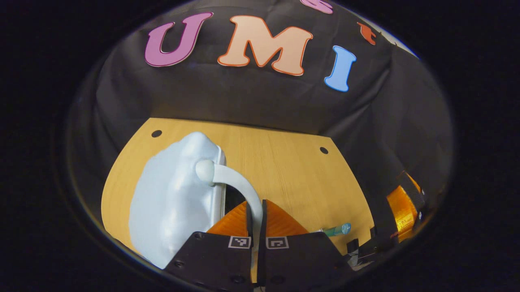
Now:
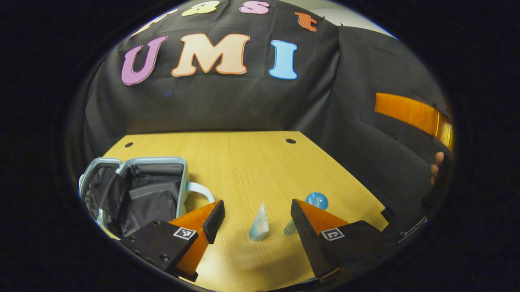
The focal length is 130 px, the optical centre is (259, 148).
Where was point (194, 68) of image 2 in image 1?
[247, 59]
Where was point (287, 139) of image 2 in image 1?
[320, 147]
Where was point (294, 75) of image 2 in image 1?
[346, 88]
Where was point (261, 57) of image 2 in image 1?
[320, 62]
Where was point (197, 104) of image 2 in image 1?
[242, 99]
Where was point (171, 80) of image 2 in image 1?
[216, 68]
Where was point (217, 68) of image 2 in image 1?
[274, 64]
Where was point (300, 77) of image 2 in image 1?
[351, 90]
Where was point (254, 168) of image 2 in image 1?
[293, 180]
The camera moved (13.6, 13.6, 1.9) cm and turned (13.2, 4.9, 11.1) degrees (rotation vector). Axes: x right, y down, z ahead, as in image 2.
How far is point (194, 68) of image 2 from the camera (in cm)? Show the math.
Match in image 1: (247, 59)
Lens distortion: too large to triangulate
Estimated depth ≈ 40.6 cm
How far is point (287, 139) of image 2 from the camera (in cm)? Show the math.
Match in image 1: (320, 147)
Lens distortion: too large to triangulate
Estimated depth ≈ 63.9 cm
